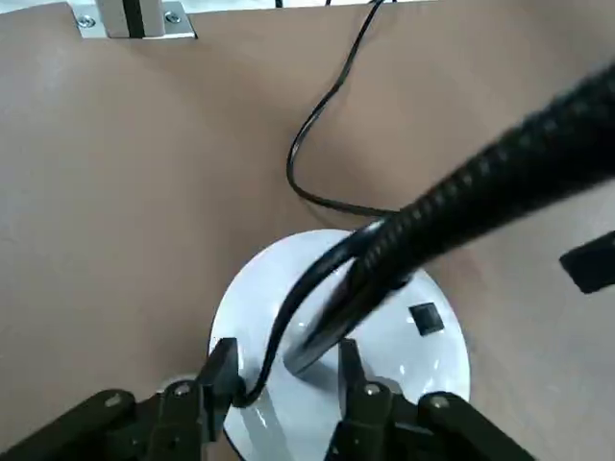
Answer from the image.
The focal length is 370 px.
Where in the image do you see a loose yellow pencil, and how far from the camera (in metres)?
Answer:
not in frame
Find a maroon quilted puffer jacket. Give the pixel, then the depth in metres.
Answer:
not in view
Locate a desk lamp with one point.
Answer:
(346, 327)
